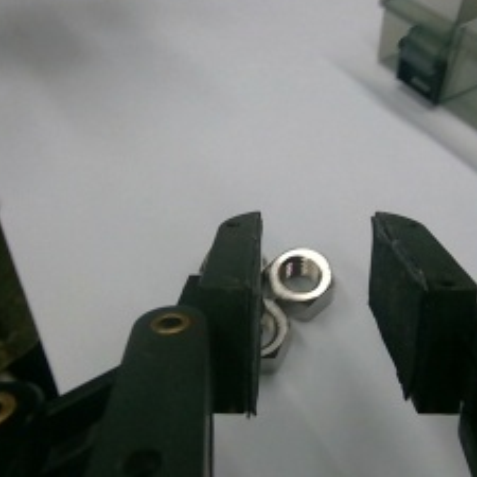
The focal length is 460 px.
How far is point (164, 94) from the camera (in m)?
0.241
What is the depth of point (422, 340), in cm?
7.6
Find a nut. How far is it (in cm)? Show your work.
Position in the image: (299, 274)
Endpoints: (299, 249), (299, 319)
Span in the image = 319 - 249 = 70 px
Real span ≈ 2.3 cm
Distance = focal length * real span / span in the image = 460 * 2.3 / 70 = 15.1 cm
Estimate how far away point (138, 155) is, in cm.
21.1
